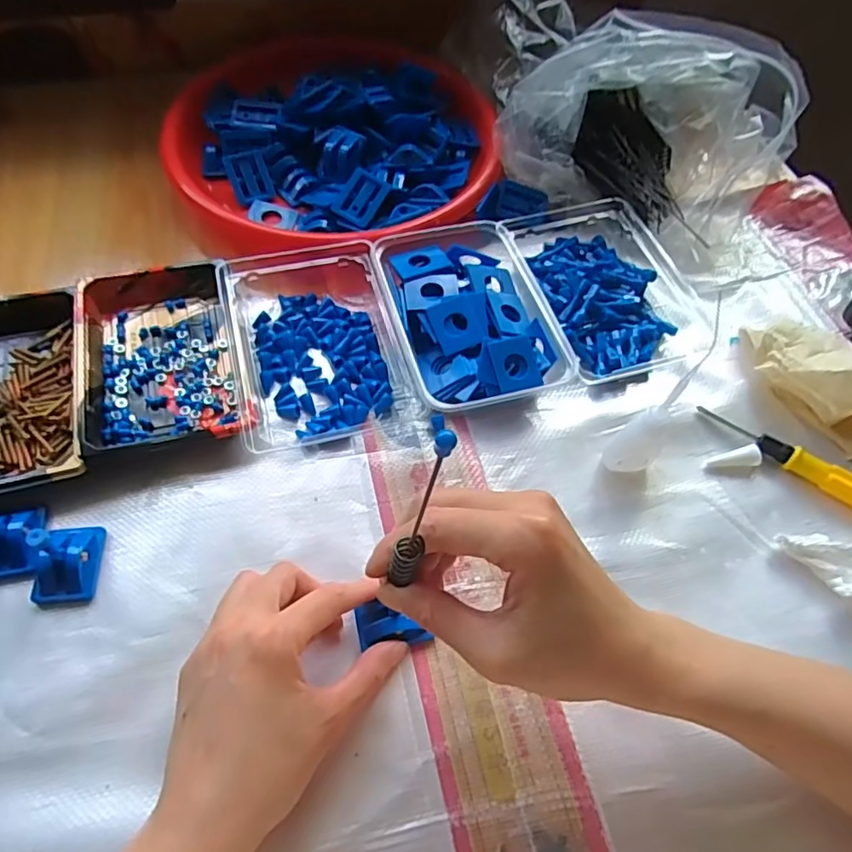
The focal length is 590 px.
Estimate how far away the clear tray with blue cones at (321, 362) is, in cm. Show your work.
Endpoints: (307, 252), (337, 442)
Actual span ≈ 14.2 cm
Apparent span = sqrt((337 - 307)^2 + (442 - 252)^2) = 192 px
Depth = focal length * actual span / apparent span = 590 * 14.2 / 192 = 43.6 cm
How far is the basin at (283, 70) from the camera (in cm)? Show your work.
Endpoints: (161, 163), (495, 118)
Actual span ≈ 31.4 cm
Apparent span = sqrt((495 - 161)^2 + (163 - 118)^2) = 337 px
Depth = focal length * actual span / apparent span = 590 * 31.4 / 337 = 55.0 cm
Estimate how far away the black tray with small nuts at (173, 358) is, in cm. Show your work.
Endpoints: (166, 267), (166, 442)
Actual span ≈ 12.5 cm
Apparent span = 442 - 267 = 175 px
Depth = focal length * actual span / apparent span = 590 * 12.5 / 175 = 42.1 cm
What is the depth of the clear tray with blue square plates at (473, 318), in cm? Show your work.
Endpoints: (440, 227), (503, 403)
Actual span ≈ 14.0 cm
Apparent span = sqrt((503 - 440)^2 + (403 - 227)^2) = 187 px
Depth = focal length * actual span / apparent span = 590 * 14.0 / 187 = 44.2 cm
